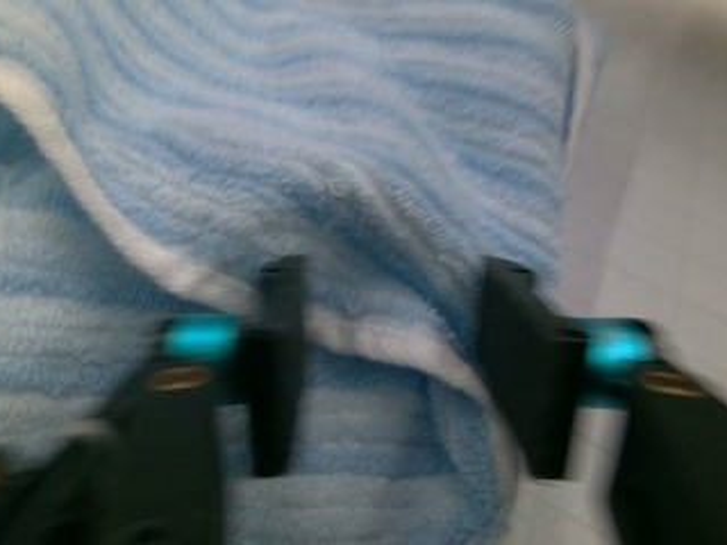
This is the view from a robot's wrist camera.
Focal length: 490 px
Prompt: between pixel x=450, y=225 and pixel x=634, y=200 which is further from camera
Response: pixel x=634, y=200

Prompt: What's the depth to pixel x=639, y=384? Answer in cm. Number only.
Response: 7.1

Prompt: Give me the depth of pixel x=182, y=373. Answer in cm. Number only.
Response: 7.2

